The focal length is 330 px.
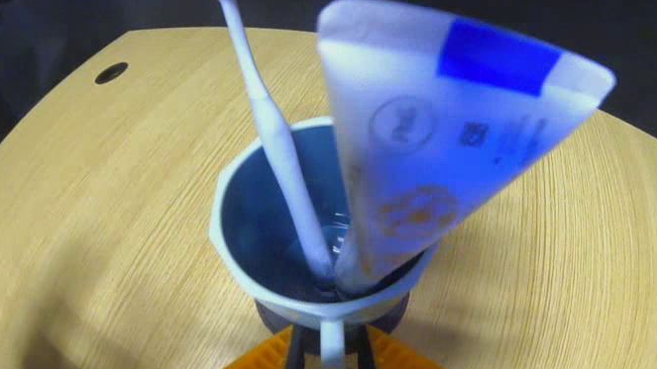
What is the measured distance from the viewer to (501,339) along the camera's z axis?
0.541 feet

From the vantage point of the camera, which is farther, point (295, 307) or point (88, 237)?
point (88, 237)

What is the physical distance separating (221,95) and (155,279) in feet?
0.689

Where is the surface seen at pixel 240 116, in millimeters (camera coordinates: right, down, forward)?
(-80, -72, 278)

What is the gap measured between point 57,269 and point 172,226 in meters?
0.129

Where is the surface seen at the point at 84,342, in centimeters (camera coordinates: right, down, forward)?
(-18.7, 13.5, 16.0)

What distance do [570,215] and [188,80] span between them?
1.369 feet

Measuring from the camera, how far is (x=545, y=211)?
21.5 cm

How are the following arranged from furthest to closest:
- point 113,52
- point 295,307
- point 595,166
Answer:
point 113,52 > point 595,166 > point 295,307

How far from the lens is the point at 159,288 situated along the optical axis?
0.189m

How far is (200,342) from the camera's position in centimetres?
16.9

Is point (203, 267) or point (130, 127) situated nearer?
point (203, 267)

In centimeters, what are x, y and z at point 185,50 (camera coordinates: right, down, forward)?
(-19.3, -21.0, 36.9)

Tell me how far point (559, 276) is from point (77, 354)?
1.241 ft

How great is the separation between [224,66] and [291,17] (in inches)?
4.31

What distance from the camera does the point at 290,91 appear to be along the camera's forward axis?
11.65 inches

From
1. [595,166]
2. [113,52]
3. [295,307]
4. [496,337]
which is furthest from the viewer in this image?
[113,52]

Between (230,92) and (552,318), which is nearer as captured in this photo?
(552,318)

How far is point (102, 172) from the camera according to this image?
24.9 centimetres

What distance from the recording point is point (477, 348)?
16.3cm

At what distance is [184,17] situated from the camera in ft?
1.262

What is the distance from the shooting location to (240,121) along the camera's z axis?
274 millimetres

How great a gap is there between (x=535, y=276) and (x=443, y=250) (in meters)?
0.078
